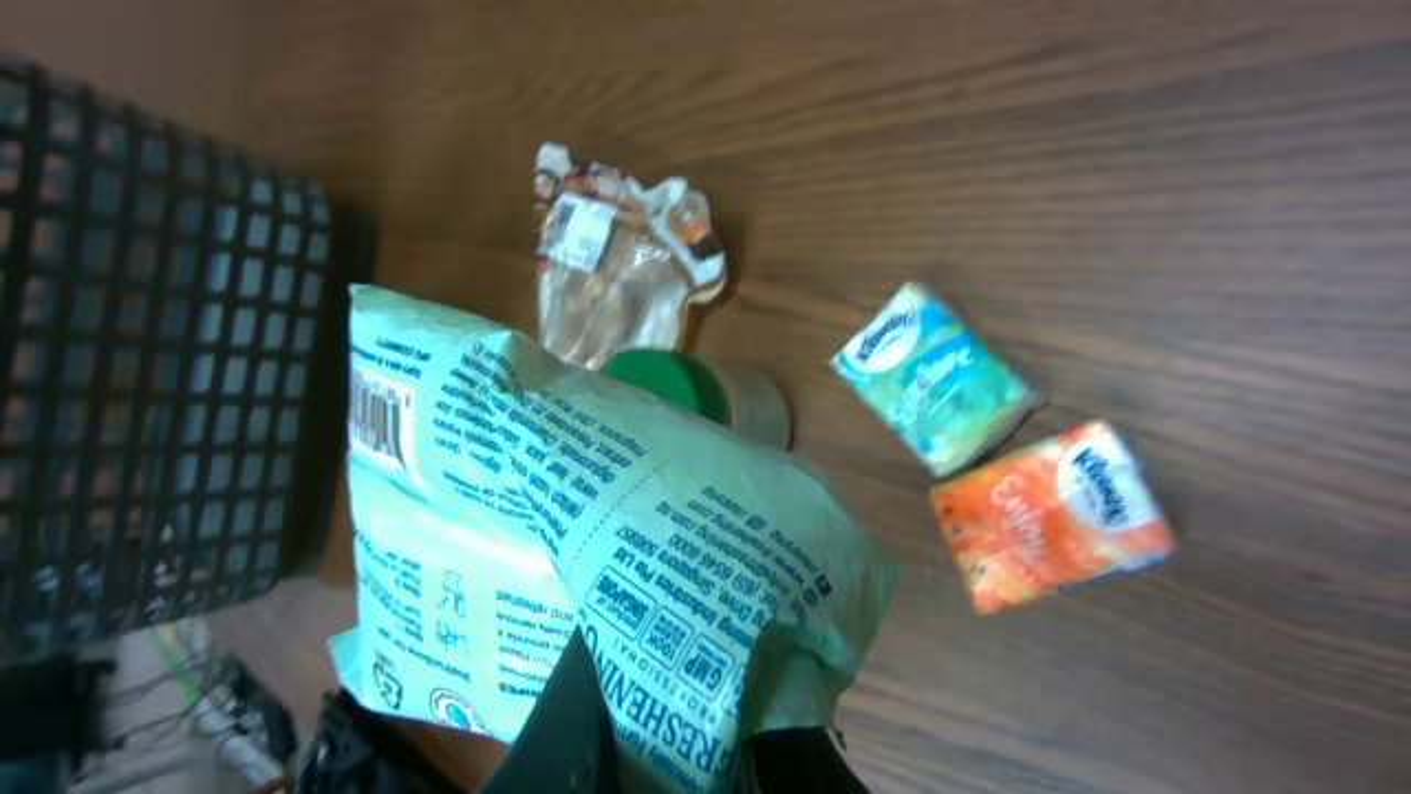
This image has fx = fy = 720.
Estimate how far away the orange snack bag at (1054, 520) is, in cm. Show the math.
Physical span ≈ 7.2 cm
Endpoints: (957, 562), (1144, 482)
Span in pixels = √((1144 - 957)² + (562 - 482)²) = 203 px
Depth = focal length · physical span / span in pixels = 720 · 7.2 / 203 = 25.5 cm
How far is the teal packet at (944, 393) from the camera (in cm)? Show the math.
Physical span ≈ 7.4 cm
Endpoints: (870, 319), (995, 444)
Span in pixels = √((995 - 870)² + (444 - 319)²) = 177 px
Depth = focal length · physical span / span in pixels = 720 · 7.4 / 177 = 30.1 cm
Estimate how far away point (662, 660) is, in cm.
7.1
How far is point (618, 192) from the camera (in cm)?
40.3
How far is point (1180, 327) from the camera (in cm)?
27.0
